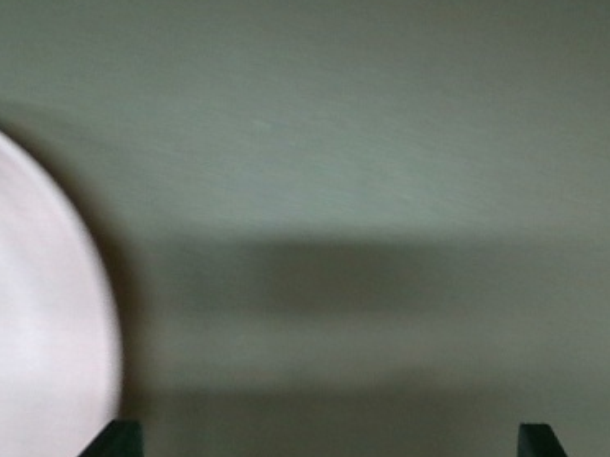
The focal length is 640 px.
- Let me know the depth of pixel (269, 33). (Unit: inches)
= 9.5
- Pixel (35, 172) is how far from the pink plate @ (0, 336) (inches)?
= 2.5
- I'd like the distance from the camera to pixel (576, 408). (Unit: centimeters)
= 23.9
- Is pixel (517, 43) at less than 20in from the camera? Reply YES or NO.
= YES.
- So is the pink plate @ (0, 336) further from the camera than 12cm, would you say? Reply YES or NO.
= YES.
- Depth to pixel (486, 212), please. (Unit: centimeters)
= 24.0
